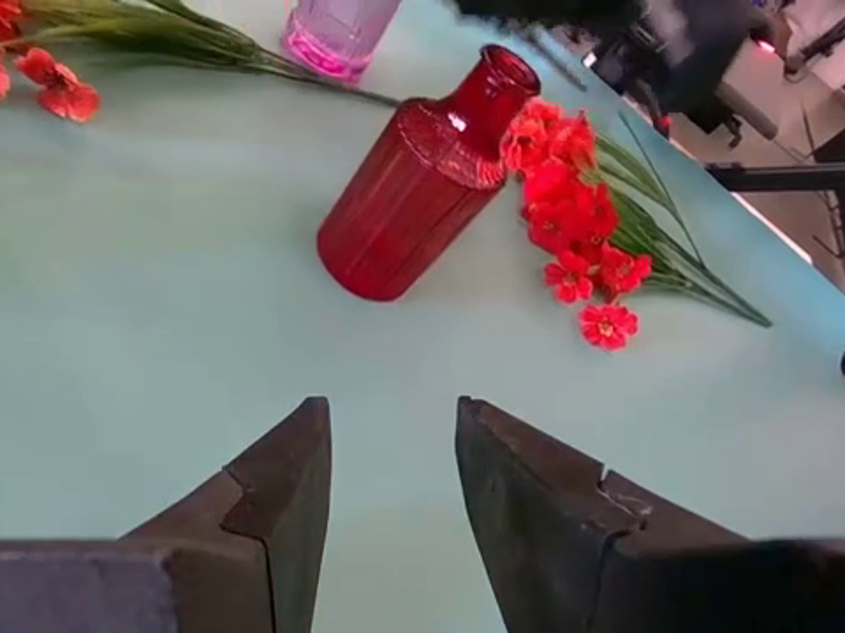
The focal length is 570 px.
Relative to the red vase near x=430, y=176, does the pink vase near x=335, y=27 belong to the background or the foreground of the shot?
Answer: The background.
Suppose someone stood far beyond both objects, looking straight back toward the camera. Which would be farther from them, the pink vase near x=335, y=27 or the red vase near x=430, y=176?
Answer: The red vase.
